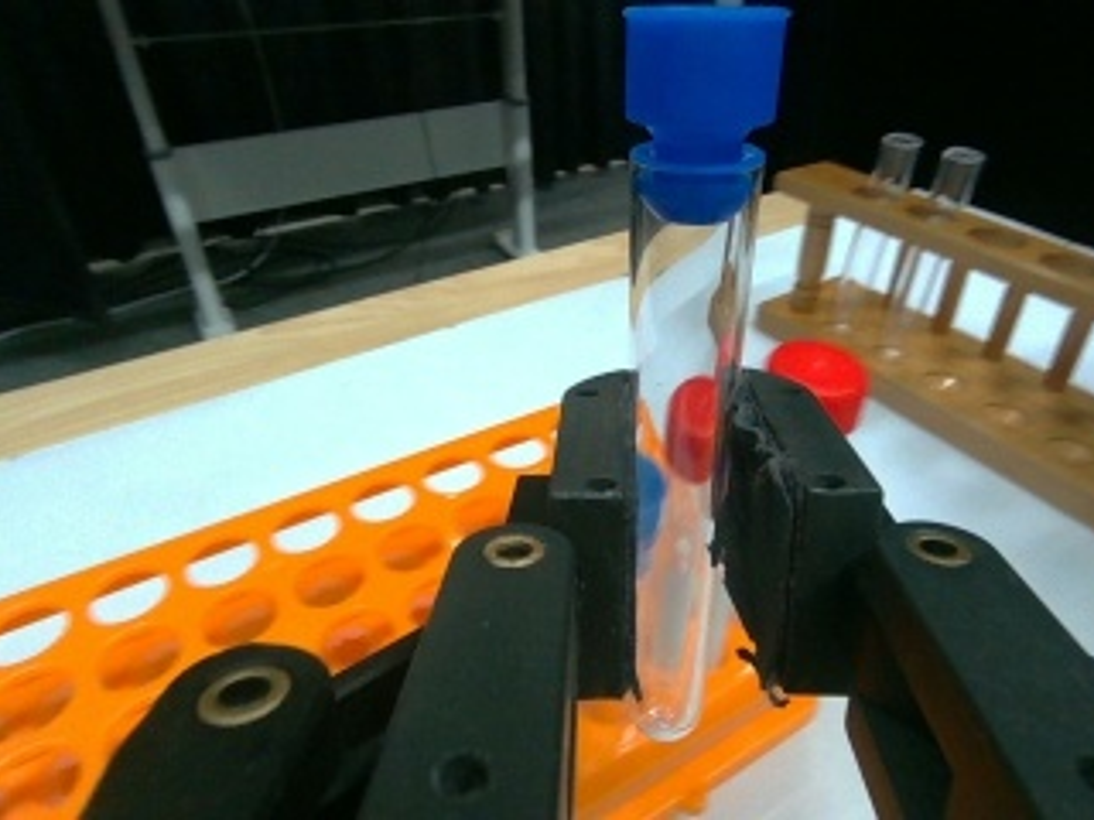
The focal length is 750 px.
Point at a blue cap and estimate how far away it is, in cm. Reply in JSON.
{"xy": [705, 49], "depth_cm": 5.9}
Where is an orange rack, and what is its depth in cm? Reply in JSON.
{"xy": [25, 681], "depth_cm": 17.0}
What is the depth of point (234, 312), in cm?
167.8
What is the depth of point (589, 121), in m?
2.357
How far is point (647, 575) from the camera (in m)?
0.093
